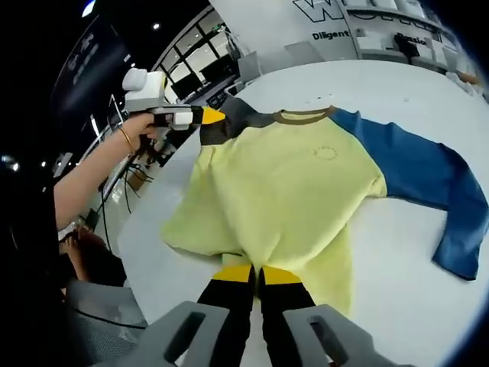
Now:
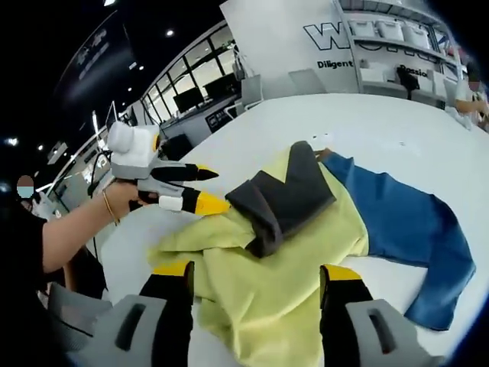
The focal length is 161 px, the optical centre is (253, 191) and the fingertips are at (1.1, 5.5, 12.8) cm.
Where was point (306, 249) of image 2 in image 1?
[324, 192]
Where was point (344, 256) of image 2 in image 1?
[363, 197]
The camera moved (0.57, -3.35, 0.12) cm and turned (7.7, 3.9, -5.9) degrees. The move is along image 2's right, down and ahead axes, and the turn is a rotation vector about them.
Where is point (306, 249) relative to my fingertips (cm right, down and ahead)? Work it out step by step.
Match in image 1: (324, 192)
Lens distortion: too large to triangulate
Depth by eye: about 17.2 cm
Right of the camera: about 6.2 cm
Down from the camera: about 6.7 cm
From the fingertips = (right, down, depth) - fingertips = (6.2, 6.7, 17.2) - (1.1, 5.5, 12.8) = (5.1, 1.2, 4.4) cm
Between the fingers? no
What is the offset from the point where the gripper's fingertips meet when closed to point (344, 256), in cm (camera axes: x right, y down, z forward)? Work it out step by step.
Match in image 1: (363, 197)
Lens distortion: too large to triangulate
Depth by eye: about 13.9 cm
Right of the camera: about 9.5 cm
Down from the camera: about 6.8 cm
From the fingertips = (right, down, depth) - fingertips = (9.5, 6.8, 13.9) - (1.1, 5.5, 12.8) = (8.4, 1.3, 1.1) cm
Between the fingers? no
